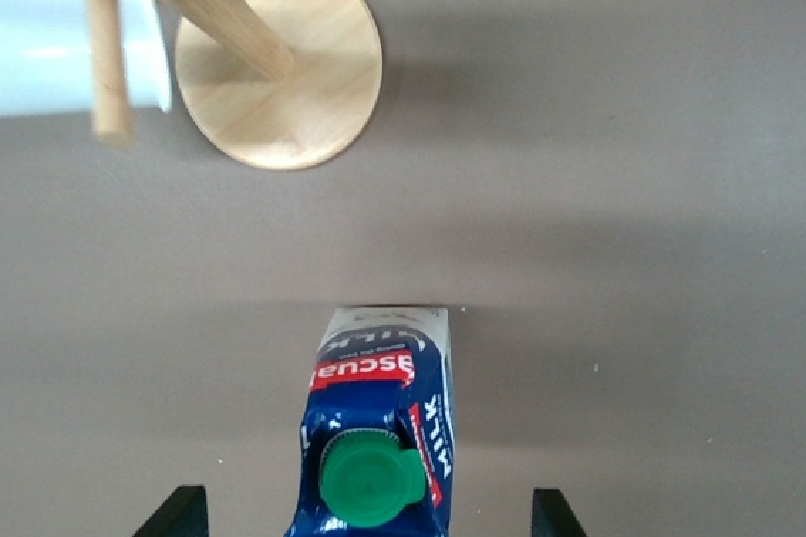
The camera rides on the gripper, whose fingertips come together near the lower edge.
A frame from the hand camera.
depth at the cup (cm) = 18.5
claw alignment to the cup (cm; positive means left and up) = (12.1, 15.9)
